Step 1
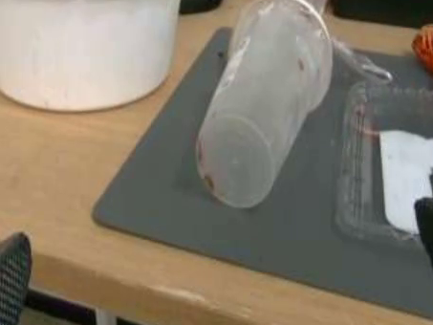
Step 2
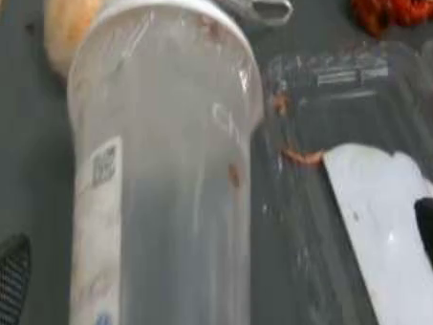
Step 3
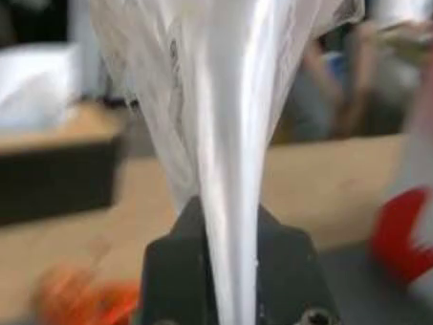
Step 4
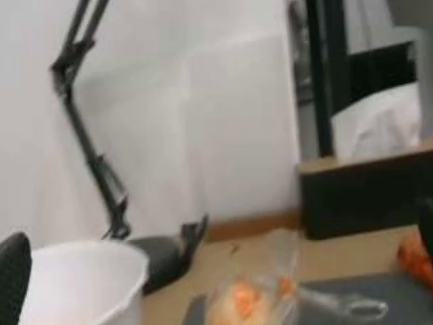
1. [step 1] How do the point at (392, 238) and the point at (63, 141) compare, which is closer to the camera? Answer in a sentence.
Depth-wise, of the point at (392, 238) and the point at (63, 141), the nearer is the point at (392, 238).
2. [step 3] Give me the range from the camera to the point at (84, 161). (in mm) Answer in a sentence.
As far as I can tell, the point at (84, 161) is 539 mm from the camera.
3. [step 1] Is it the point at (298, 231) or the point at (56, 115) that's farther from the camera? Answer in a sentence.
In terms of distance to the camera, between the point at (298, 231) and the point at (56, 115) the larger belongs to the point at (56, 115).
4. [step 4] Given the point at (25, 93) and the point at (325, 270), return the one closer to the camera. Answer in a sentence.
Of the two, the point at (25, 93) and the point at (325, 270), the one nearest the camera is the point at (325, 270).
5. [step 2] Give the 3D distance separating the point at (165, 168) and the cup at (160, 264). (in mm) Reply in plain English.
Straight-line distance, the point at (165, 168) to the cup at (160, 264): 27 mm.
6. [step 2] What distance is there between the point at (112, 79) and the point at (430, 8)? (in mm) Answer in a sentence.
Between the point at (112, 79) and the point at (430, 8), the distance is 287 mm.
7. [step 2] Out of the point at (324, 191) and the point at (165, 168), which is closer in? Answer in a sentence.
Between the point at (324, 191) and the point at (165, 168), the one closer to the camera is the point at (165, 168).
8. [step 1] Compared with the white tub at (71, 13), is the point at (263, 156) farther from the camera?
Nope.
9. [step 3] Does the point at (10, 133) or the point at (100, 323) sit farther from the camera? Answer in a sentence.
Of the point at (10, 133) and the point at (100, 323), the one with the larger depth is the point at (10, 133).
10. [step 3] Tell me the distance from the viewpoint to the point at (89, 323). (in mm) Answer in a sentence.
The camera's distance to the point at (89, 323) comes out to 416 mm.
